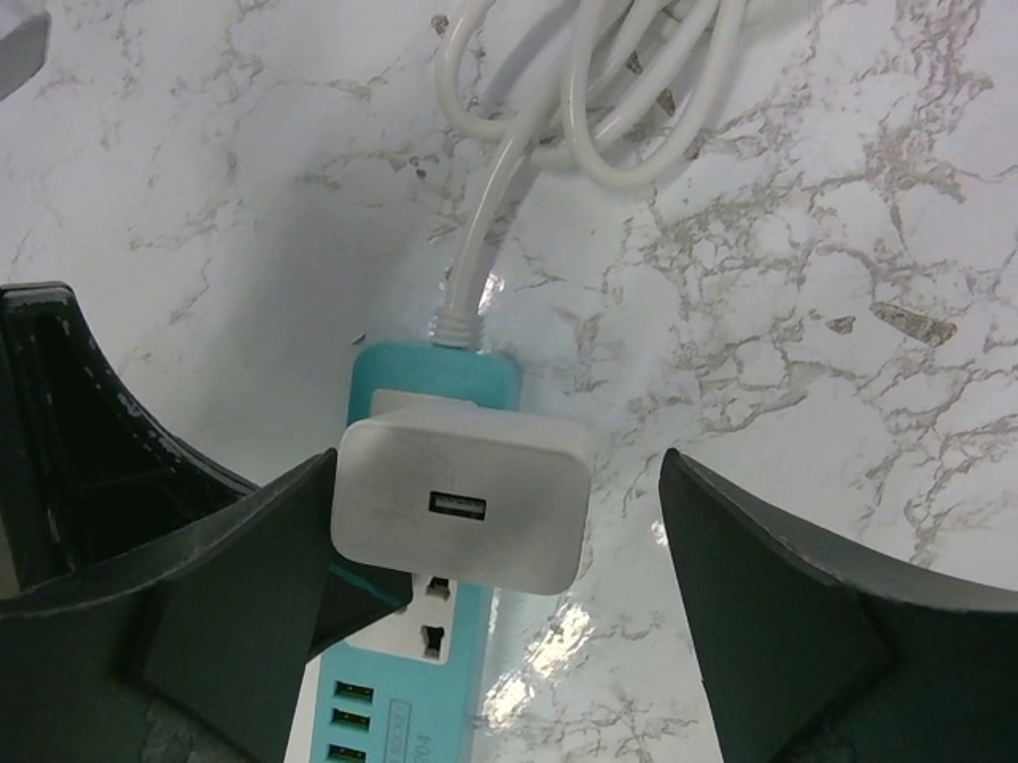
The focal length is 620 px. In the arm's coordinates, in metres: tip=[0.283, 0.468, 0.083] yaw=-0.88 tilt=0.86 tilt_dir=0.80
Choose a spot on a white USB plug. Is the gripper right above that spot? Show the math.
White USB plug: pixel (457, 491)
Where the gripper would land: (498, 469)
Offset right in the image ≈ -0.005 m
Offset up in the image ≈ -0.002 m
Image right, in the arm's axes = (cos(yaw), sin(yaw)) = (cos(-0.88), sin(-0.88)) = (0.637, -0.771)
Image up, in the arm's axes = (-sin(yaw), cos(yaw)) = (0.771, 0.637)
Move = offset right * image right + offset up * image up = -0.005 * (0.637, -0.771) + (-0.002) * (0.771, 0.637) = (-0.005, 0.003) m
Goal = tip + move = (0.283, 0.468) + (-0.005, 0.003) = (0.278, 0.471) m
Distance to move = sqrt((-0.005)^2 + 0.003^2) = 0.006 m
Lined up (within 0.02 m)? 0.006 < 0.02, so yes
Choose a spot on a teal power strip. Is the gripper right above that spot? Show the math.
Teal power strip: pixel (387, 708)
Where the gripper would land: (498, 469)
Offset right in the image ≈ -0.041 m
Offset up in the image ≈ -0.083 m
Image right, in the arm's axes = (cos(yaw), sin(yaw)) = (cos(-0.88), sin(-0.88)) = (0.637, -0.771)
Image up, in the arm's axes = (-sin(yaw), cos(yaw)) = (0.771, 0.637)
Move = offset right * image right + offset up * image up = -0.041 * (0.637, -0.771) + (-0.083) * (0.771, 0.637) = (-0.090, -0.021) m
Goal = tip + move = (0.283, 0.468) + (-0.090, -0.021) = (0.193, 0.447) m
Distance to move = sqrt((-0.090)^2 + (-0.021)^2) = 0.092 m
Lined up (within 0.02 m)? 0.092 >= 0.02, so no
